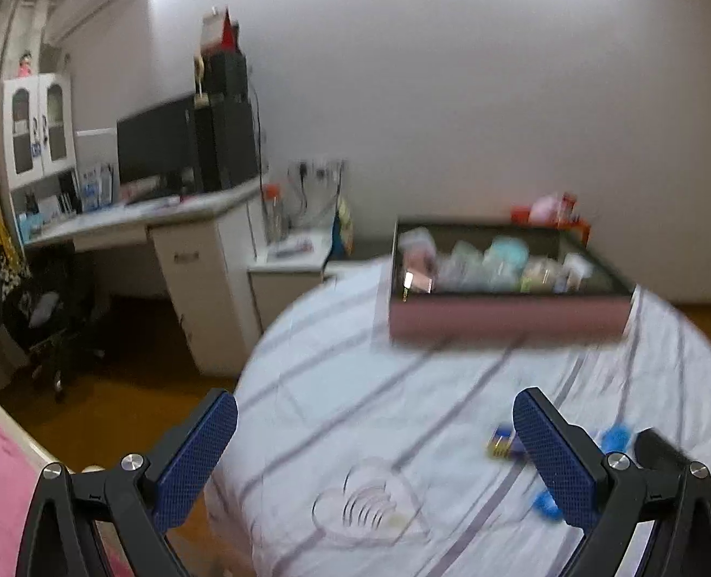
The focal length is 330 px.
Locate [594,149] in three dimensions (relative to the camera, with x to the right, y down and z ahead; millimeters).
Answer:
(1099, -657, 1164)

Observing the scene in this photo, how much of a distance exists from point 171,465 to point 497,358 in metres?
0.284

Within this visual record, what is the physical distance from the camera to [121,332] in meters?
1.649

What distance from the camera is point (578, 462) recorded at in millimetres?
60

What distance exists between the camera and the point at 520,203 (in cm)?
134.5

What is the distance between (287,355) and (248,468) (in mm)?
129

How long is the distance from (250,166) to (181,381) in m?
0.975

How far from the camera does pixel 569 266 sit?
1.226 ft

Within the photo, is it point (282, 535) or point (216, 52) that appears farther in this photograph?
point (216, 52)

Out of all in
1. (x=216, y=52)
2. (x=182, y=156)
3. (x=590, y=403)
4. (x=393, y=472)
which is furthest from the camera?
(x=182, y=156)

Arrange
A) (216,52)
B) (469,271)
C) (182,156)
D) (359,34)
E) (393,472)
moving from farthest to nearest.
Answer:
(182,156), (359,34), (216,52), (469,271), (393,472)

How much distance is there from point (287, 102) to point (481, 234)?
3.850 feet

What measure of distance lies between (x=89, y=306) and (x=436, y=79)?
1.980 m

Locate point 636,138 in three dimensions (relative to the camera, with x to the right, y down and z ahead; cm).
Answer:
(136.9, -75.3, 108.1)

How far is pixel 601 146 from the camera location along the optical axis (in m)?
1.148

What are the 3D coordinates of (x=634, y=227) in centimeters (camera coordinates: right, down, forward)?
(145.9, -33.3, 128.0)

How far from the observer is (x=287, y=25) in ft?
3.616

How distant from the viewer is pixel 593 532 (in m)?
0.039

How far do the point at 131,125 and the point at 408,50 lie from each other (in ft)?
4.347

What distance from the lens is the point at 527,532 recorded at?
0.135 meters

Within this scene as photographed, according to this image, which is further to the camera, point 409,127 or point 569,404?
point 409,127

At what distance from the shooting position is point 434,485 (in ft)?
0.588

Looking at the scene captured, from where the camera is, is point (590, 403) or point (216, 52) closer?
point (590, 403)
